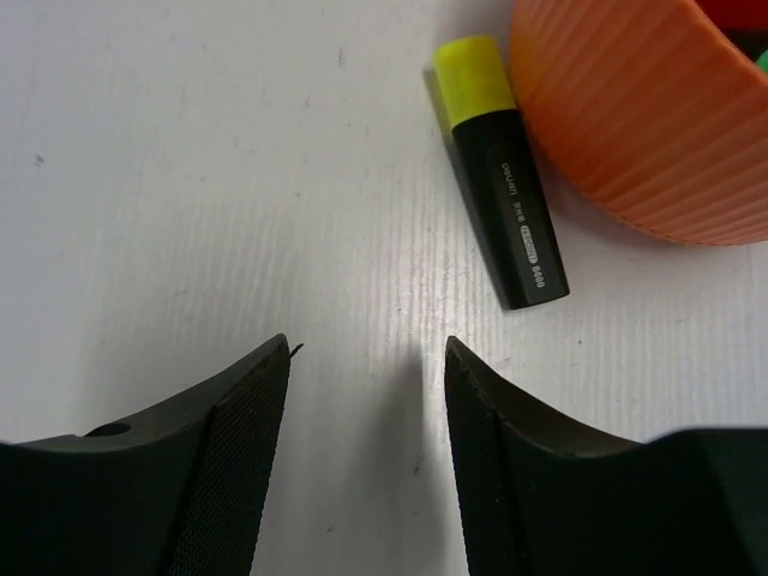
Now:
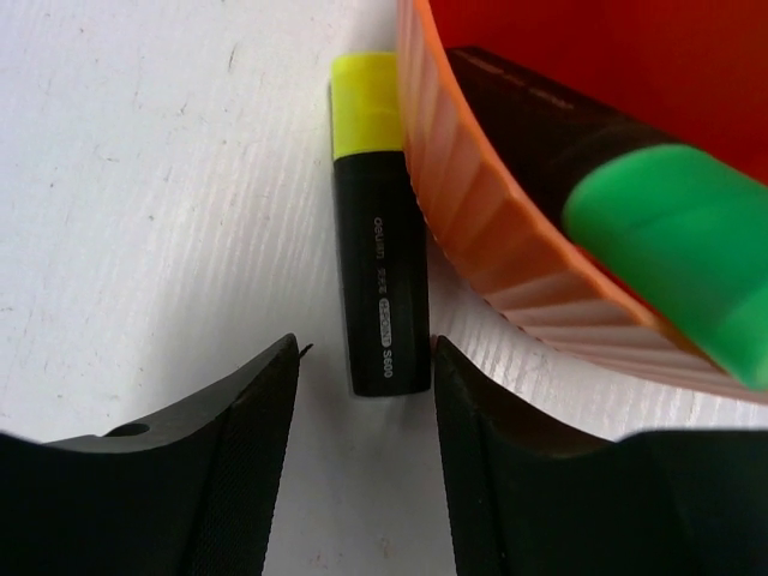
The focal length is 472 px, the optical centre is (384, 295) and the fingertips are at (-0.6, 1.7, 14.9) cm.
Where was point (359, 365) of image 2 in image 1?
[512, 283]
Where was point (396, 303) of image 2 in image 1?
[534, 229]
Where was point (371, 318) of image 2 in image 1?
[516, 243]
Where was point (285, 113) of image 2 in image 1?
[394, 96]
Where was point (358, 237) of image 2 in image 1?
[490, 181]
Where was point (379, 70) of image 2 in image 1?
[477, 49]
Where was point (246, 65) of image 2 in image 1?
[353, 61]
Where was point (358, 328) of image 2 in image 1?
[505, 253]
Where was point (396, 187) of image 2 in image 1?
[507, 139]
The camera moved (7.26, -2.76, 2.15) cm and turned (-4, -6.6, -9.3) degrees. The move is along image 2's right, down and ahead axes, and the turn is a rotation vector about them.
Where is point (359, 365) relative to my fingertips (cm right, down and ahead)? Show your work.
Same point in image 1: (512, 283)
Lens distortion: small
With the camera's turn undone = (512, 283) rotated by (4, 6.6, 9.3) degrees = (576, 275)
Parallax in x = 576 - 359 = 217 px
Pixels from centre = 576 - 384 = 192 px
Depth = (focal length * move right - pixels from centre * move ahead) / parallax = (472 * 7.26 - 192 * 2.15) / 217 = (3426.72 - 412.8) / 217 = 3013.92 / 217 = 13.9 cm
Right of the camera = (x - centre x) * depth / focal length = (359 - 384) * 13.9 / 472 = -0.7 cm
Down from the camera = (y - centre y) * depth / focal length = (365 - 295) * 13.9 / 472 = 2.1 cm
Offset = (right, down, depth) - fingertips = (-0.7, 2.1, 13.9) - (-0.6, 1.7, 14.9) = (-0.1, 0.4, -1.0) cm
Between the fingers? yes
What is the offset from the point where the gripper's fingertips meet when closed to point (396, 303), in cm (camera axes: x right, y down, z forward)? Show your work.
Same point in image 1: (534, 229)
Lens distortion: small
With the camera's turn undone = (534, 229) rotated by (4, 6.6, 9.3) degrees = (610, 223)
Parallax in x = 610 - 396 = 214 px
Pixels from centre = 610 - 384 = 226 px
Depth = (focal length * move right - pixels from centre * move ahead) / parallax = (472 * 7.26 - 226 * 2.15) / 214 = (3426.72 - 485.9) / 214 = 2940.82 / 214 = 13.7 cm
Right of the camera = (x - centre x) * depth / focal length = (396 - 384) * 13.7 / 472 = 0.3 cm
Down from the camera = (y - centre y) * depth / focal length = (303 - 295) * 13.7 / 472 = 0.2 cm
Offset = (right, down, depth) - fingertips = (0.3, 0.2, 13.7) - (-0.6, 1.7, 14.9) = (0.9, -1.5, -1.2) cm
Between the fingers? no
